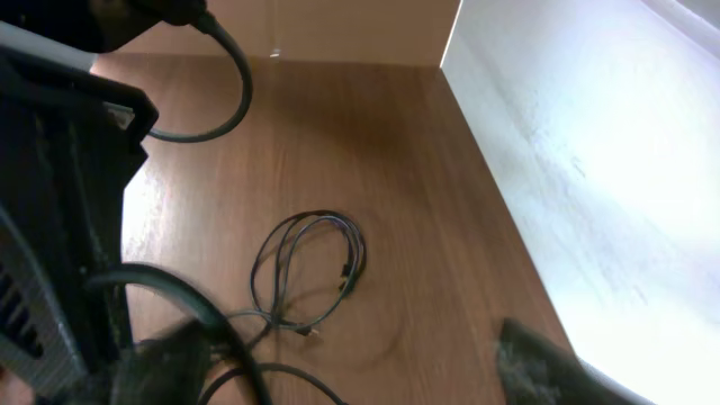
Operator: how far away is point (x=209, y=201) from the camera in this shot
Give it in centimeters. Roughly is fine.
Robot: ~60 centimeters
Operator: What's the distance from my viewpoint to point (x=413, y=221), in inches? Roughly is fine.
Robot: ~25 inches
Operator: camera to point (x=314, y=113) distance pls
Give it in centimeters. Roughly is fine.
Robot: ~77 centimeters
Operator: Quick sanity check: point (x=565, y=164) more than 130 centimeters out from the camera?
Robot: no
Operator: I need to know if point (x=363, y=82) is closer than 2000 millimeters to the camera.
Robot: yes
